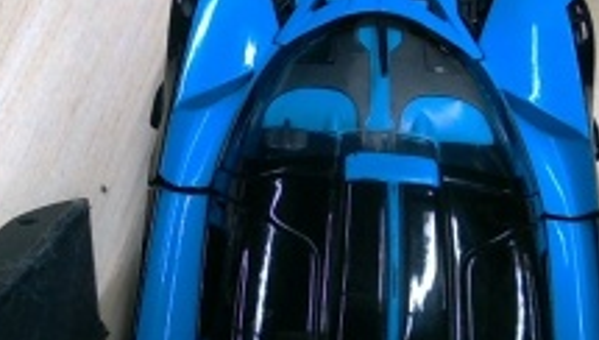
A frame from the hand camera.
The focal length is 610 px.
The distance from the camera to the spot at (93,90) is 4.6 in.
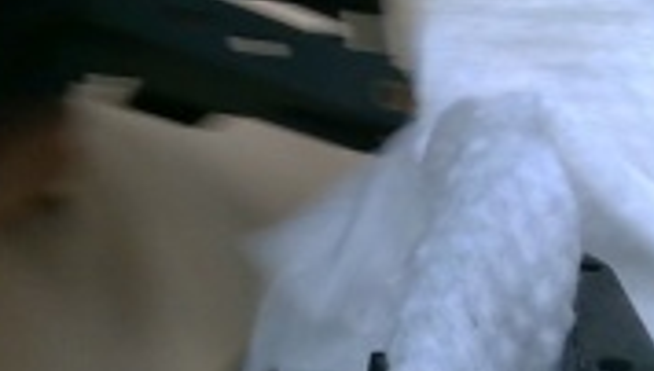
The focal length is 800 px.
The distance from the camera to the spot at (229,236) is 7.2 in.
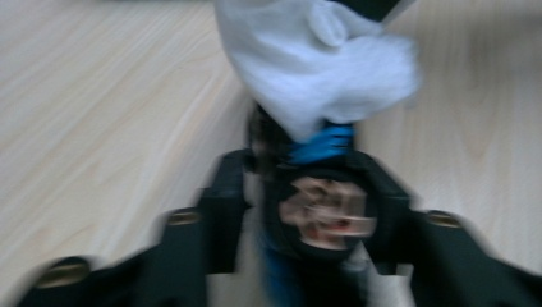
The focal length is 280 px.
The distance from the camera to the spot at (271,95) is 2.4 in.
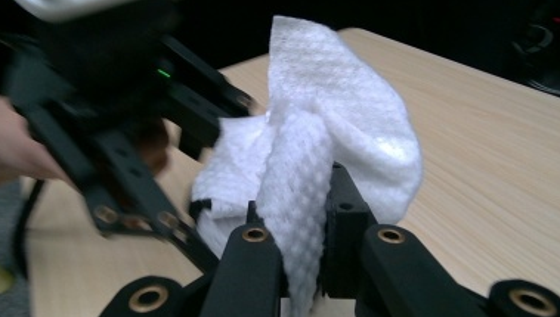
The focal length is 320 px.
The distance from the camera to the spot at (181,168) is 13.7 in.
